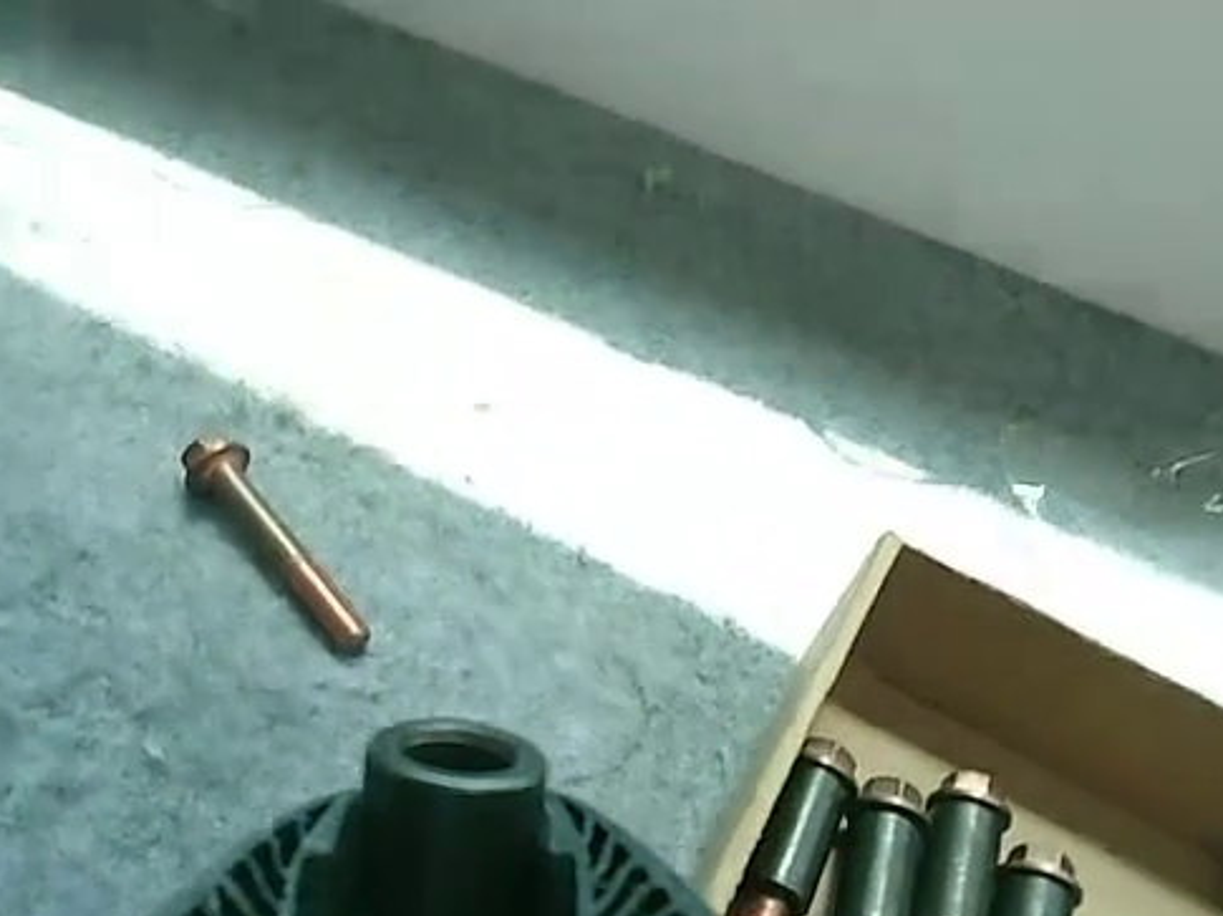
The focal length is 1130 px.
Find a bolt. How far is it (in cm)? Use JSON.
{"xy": [276, 541], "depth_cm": 31.4}
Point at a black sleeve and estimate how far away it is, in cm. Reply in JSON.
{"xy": [445, 904], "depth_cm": 11.7}
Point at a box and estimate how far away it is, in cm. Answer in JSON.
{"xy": [1156, 836], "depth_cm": 31.2}
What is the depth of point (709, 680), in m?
0.322
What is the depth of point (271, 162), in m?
0.418
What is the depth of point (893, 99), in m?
0.423
